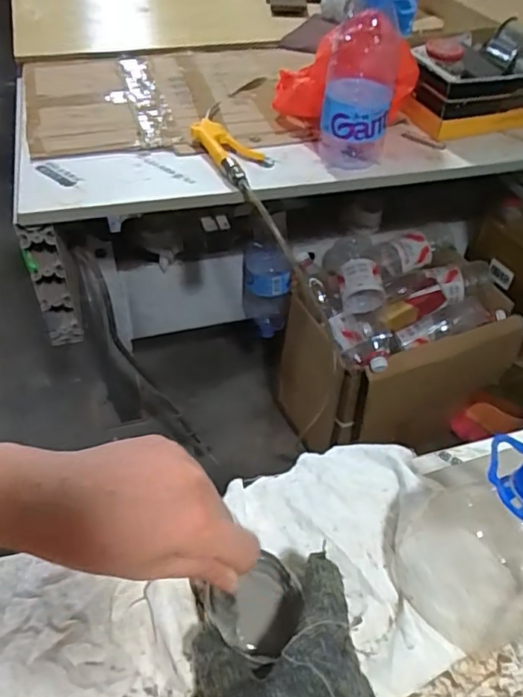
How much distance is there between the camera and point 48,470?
282 mm

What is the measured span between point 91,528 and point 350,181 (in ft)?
2.513

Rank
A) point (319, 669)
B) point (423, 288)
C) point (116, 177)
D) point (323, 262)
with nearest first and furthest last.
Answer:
point (319, 669) < point (116, 177) < point (423, 288) < point (323, 262)

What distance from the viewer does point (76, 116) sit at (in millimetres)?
1029

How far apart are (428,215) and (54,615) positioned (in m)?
1.279

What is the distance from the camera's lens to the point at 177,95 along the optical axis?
1107 millimetres

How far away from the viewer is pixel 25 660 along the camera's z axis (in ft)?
1.217

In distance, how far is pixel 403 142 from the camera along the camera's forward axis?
3.296 feet

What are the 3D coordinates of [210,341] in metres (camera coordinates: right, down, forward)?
(-0.172, -0.022, 1.946)

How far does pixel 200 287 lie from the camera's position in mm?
1397

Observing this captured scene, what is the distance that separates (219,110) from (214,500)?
0.914m

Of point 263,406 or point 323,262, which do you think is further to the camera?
point 263,406

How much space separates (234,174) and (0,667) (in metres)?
0.706

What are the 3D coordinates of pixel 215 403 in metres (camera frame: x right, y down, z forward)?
(-0.147, 0.175, 1.847)

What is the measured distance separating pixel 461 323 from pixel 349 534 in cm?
97.4

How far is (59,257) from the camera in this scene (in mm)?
901

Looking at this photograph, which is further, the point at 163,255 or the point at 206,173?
the point at 163,255

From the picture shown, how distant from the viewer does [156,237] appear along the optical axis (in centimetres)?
131.0

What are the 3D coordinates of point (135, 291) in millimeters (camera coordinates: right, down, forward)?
(-296, -133, 1364)

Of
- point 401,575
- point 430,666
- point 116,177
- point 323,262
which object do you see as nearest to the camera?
point 430,666

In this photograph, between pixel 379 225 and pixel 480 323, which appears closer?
pixel 480 323

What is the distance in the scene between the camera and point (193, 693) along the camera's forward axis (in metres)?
0.351

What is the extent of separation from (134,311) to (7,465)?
3.761 ft
